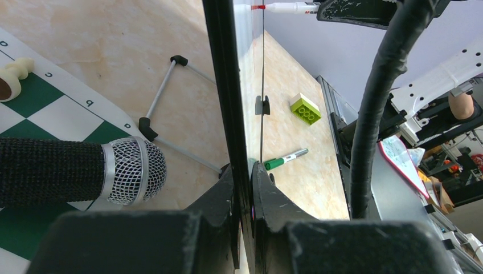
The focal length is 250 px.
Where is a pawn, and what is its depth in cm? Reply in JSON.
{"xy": [17, 69], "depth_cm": 18.0}
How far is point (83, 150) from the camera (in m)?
0.154
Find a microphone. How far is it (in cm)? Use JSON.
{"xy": [54, 171], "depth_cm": 13.9}
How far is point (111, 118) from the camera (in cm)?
22.3
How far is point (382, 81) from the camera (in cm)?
7.8
